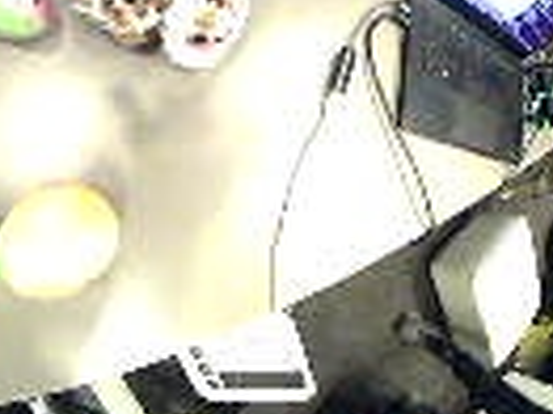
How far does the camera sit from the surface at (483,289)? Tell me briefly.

Around 109.1 cm.

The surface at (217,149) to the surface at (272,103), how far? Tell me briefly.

Around 8.1 cm, point to point.

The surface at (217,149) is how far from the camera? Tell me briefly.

I'd estimate 32.3 cm.

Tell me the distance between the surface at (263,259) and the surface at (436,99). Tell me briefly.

I get 34.2 cm.

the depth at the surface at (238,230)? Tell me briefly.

Around 34.1 cm.

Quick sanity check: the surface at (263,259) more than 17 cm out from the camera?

yes

